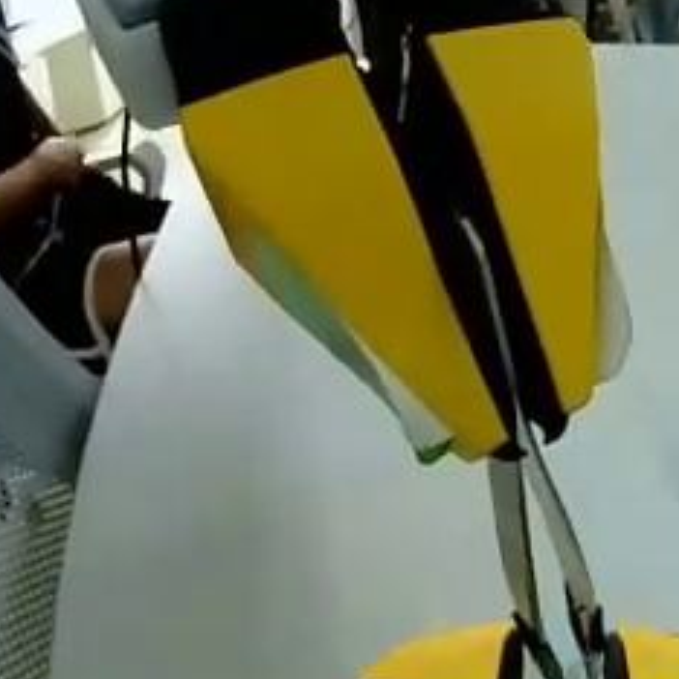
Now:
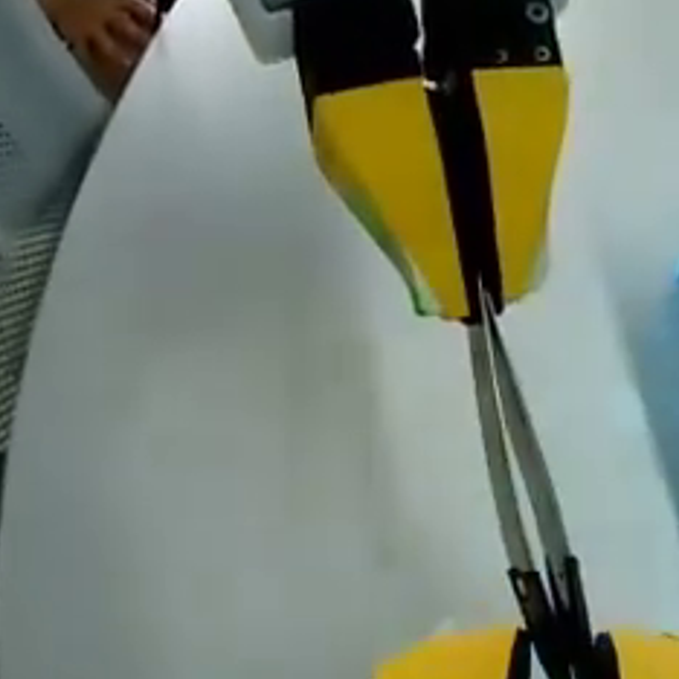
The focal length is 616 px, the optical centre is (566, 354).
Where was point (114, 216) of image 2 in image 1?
[117, 513]
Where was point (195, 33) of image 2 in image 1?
[176, 283]
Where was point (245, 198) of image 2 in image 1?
[257, 483]
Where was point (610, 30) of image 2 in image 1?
[613, 202]
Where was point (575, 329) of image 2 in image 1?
[669, 576]
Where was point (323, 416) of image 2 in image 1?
out of view
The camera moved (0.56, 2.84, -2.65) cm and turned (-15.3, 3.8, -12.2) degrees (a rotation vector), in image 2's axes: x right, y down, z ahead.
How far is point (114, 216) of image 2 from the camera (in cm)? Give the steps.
In image 1: (117, 513)
Lens distortion: too large to triangulate
Depth by eye ≈ 17.8 cm
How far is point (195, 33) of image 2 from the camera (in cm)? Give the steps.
In image 1: (176, 283)
Lens distortion: too large to triangulate
Depth by eye ≈ 25.0 cm
